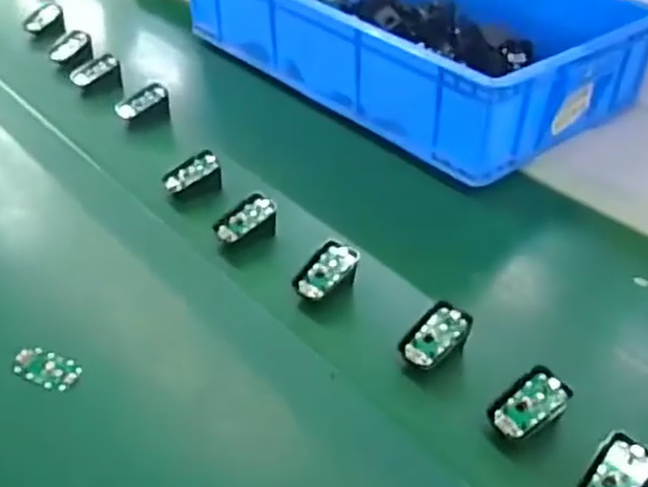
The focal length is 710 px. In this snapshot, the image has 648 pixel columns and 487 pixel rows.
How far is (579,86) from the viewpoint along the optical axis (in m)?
0.90

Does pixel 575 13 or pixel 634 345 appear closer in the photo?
pixel 634 345

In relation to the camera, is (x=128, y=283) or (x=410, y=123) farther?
(x=410, y=123)

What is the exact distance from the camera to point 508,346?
1.05 m

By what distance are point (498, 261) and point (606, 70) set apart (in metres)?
0.30

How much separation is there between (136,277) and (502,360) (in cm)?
56.1

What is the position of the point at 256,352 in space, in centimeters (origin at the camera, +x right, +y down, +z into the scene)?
(-6.7, 10.9, 72.0)

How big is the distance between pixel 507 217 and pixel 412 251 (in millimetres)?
182

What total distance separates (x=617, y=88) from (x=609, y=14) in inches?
5.58

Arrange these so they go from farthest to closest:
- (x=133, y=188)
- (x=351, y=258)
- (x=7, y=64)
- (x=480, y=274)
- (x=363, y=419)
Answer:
(x=7, y=64), (x=480, y=274), (x=133, y=188), (x=351, y=258), (x=363, y=419)

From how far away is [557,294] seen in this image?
982 mm

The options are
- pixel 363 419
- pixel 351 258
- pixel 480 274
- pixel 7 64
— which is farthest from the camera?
pixel 7 64

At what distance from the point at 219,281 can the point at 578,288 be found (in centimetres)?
49.1

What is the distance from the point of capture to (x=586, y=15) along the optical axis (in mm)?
1066

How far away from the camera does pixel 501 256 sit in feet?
3.37

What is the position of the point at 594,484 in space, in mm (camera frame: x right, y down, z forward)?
(208, 185, 537)

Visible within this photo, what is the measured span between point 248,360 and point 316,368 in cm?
7.2

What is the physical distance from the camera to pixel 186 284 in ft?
2.54

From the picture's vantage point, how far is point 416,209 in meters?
1.12

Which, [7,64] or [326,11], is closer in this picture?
[326,11]

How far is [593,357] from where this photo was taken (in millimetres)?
957

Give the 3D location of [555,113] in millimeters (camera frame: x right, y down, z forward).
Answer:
(294, -165, 896)

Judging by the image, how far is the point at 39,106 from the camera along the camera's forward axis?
105.0 centimetres
